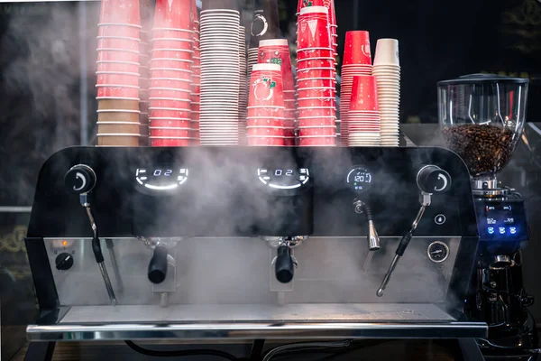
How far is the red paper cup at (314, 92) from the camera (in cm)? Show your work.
Opposite edges: (297, 92), (335, 92)
Real span ≈ 6.9 cm
Apparent span = 335 − 297 = 38 px
Focal length ≈ 580 px
Depth = focal length × real span ÷ apparent span = 580 × 6.9 ÷ 38 = 105.3 cm
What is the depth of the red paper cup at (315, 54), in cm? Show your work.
Opposite edges: (296, 54), (333, 54)
Real span ≈ 6.6 cm
Apparent span = 333 − 296 = 37 px
Depth = focal length × real span ÷ apparent span = 580 × 6.6 ÷ 37 = 103.5 cm
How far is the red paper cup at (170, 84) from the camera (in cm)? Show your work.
Opposite edges: (150, 81), (190, 85)
Real span ≈ 7.1 cm
Apparent span = √((190 − 150)² + (85 − 81)²) = 40 px
Depth = focal length × real span ÷ apparent span = 580 × 7.1 ÷ 40 = 103.0 cm
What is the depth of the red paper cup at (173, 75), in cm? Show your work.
Opposite edges: (151, 72), (191, 74)
Real span ≈ 7.1 cm
Apparent span = √((191 − 151)² + (74 − 72)²) = 40 px
Depth = focal length × real span ÷ apparent span = 580 × 7.1 ÷ 40 = 103.0 cm
